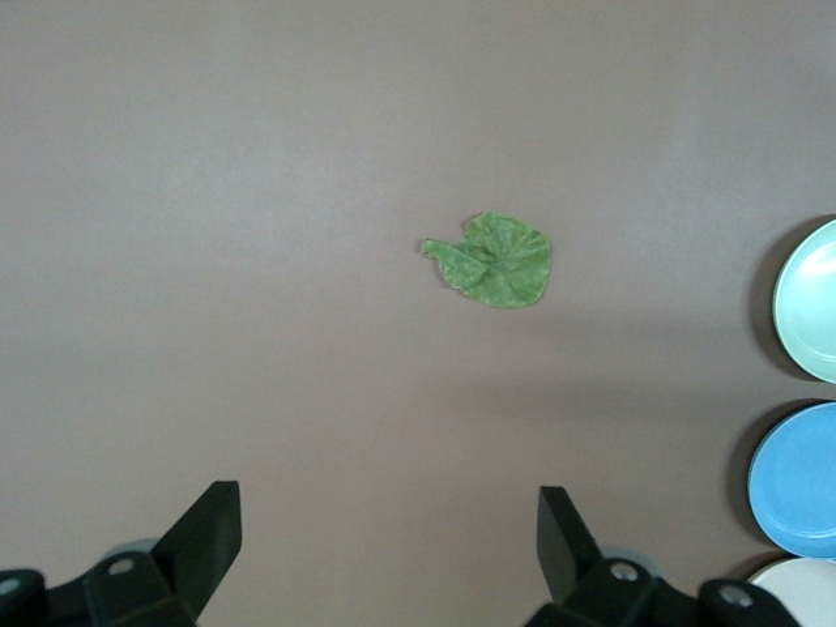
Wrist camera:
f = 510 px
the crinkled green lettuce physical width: 14 cm
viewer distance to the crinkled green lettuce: 58 cm
